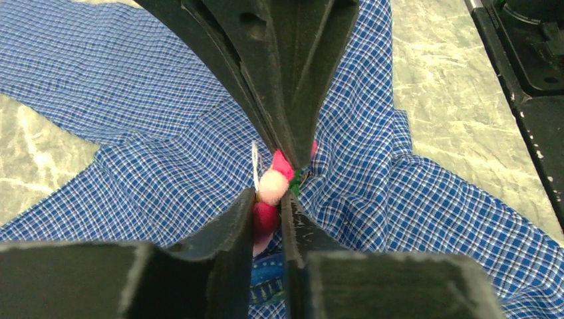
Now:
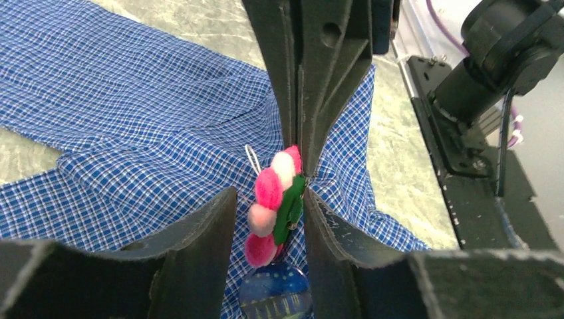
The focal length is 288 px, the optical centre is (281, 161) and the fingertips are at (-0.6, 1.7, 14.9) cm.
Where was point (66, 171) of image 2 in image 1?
[104, 169]
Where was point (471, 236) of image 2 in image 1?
[563, 171]
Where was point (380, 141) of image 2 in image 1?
[427, 73]
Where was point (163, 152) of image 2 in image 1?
[181, 144]
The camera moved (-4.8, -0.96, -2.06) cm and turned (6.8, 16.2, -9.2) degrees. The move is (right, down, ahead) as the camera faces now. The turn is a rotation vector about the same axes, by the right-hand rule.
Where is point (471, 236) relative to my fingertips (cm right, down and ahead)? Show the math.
Same point in image 1: (563, 171)
Lens distortion: small
Without the rotation = (563, 171) rotated by (-6.8, -16.2, 9.2) degrees = (432, 232)
Parallax in x = 432 - 471 = -39 px
Pixels from centre = 432 - 281 = 151 px
Depth = (focal length * move right - pixels from centre * move ahead) / parallax = (288 * (-4.8) - 151 * (-2.06)) / (-39) = (-1382.4 - (-311.06)) / (-39) = -1071.34 / (-39) = 27.5 cm
Right of the camera ≈ 18.4 cm
Down from the camera ≈ 7.2 cm
From the fingertips = (right, down, depth) - fingertips = (18.4, 7.2, 27.5) - (-0.6, 1.7, 14.9) = (19.0, 5.5, 12.6) cm
Between the fingers? no
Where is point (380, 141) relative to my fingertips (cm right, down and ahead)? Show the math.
Same point in image 1: (427, 73)
Lens distortion: small
Without the rotation = (427, 73) rotated by (-6.8, -16.2, 9.2) degrees = (341, 131)
Parallax in x = 341 - 380 = -39 px
Pixels from centre = 341 - 281 = 60 px
Depth = (focal length * move right - pixels from centre * move ahead) / parallax = (288 * (-4.8) - 60 * (-2.06)) / (-39) = (-1382.4 - (-123.6)) / (-39) = -1258.8 / (-39) = 32.3 cm
Right of the camera = (x - centre x) * depth / focal length = (380 - 281) * 32.3 / 288 = 11.1 cm
Down from the camera = (y - centre y) * depth / focal length = (141 - 161) * 32.3 / 288 = -2.2 cm
From the fingertips = (right, down, depth) - fingertips = (11.1, -2.2, 32.3) - (-0.6, 1.7, 14.9) = (11.7, -3.9, 17.4) cm
Between the fingers? no
